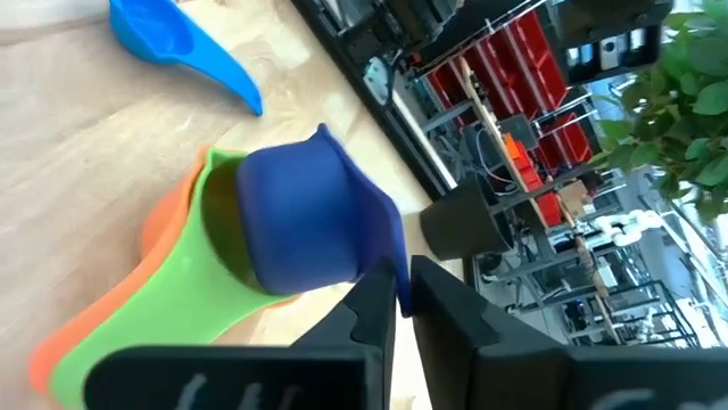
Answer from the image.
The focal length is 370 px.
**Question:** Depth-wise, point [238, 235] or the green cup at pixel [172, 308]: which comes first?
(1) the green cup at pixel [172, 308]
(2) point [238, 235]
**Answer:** (1)

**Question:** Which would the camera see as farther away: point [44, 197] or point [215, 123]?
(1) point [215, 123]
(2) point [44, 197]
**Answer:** (1)

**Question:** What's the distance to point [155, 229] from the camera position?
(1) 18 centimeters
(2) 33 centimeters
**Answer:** (1)

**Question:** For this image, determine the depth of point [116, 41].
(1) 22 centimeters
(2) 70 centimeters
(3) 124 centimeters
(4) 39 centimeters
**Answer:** (1)

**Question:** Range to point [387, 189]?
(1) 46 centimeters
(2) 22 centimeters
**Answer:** (1)

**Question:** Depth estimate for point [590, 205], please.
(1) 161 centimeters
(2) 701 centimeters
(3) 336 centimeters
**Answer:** (3)

